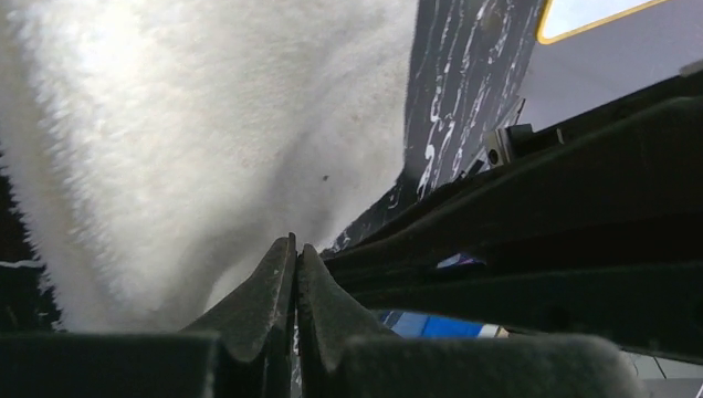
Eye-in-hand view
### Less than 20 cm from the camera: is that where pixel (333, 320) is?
yes

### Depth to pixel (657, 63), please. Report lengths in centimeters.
Roughly 64.4 cm.

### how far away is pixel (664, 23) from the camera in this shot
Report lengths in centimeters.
It's 61.5 cm away.

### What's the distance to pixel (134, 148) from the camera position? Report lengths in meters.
It's about 0.079 m away.

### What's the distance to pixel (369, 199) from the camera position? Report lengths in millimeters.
It's about 213 mm away.

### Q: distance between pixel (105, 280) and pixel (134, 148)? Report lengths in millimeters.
Just about 26 mm.

